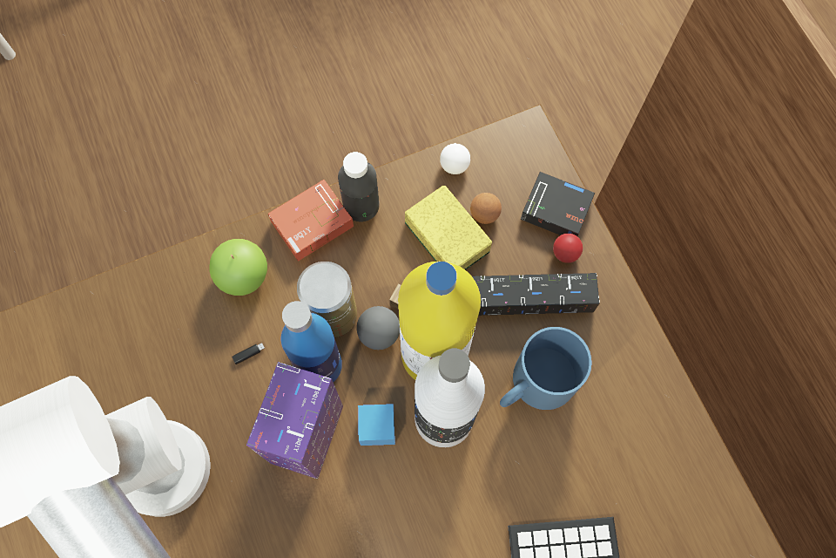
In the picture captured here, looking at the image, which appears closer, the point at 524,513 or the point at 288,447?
the point at 288,447

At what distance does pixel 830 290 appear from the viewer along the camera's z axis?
44.68 inches

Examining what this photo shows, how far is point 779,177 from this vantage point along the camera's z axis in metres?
1.145

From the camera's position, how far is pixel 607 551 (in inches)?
40.46

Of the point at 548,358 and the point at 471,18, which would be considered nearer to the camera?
the point at 548,358

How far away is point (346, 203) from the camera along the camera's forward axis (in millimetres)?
1143

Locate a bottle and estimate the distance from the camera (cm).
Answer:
[436, 313], 86.3 cm

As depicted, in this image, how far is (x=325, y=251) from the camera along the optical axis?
1.171m

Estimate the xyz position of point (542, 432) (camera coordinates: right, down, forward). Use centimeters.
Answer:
(16.0, 19.7, 109.1)

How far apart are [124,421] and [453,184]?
559 mm

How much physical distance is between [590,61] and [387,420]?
4.418ft

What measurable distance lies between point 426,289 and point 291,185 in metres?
1.194

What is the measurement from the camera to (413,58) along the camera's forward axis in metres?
2.096

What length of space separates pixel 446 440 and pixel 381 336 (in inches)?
6.12

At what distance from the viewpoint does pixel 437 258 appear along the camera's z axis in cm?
114.7

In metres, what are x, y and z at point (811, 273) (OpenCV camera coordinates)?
(0.537, -0.008, 1.161)

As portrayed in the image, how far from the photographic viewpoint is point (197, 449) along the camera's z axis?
41.24 inches

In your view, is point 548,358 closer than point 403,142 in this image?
Yes
